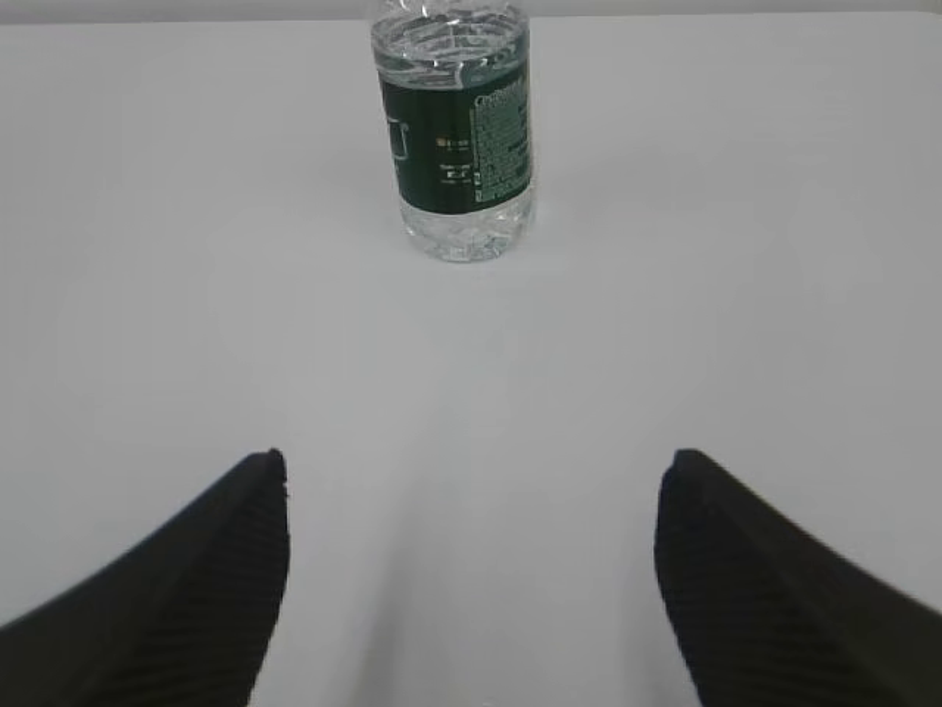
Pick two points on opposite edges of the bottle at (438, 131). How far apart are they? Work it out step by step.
Actual span: about 5.6 cm
Endpoints: (389, 133), (530, 128)
Apparent span = sqrt((530 - 389)^2 + (133 - 128)^2) = 141 px
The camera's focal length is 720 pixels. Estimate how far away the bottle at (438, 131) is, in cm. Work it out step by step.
Depth = focal length * actual span / apparent span = 720 * 5.6 / 141 = 28.6 cm
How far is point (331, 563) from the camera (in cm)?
21.3
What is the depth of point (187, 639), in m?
0.081
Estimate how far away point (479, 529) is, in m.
0.218
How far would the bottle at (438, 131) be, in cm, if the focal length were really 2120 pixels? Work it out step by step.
Depth = focal length * actual span / apparent span = 2120 * 5.6 / 141 = 84.2 cm
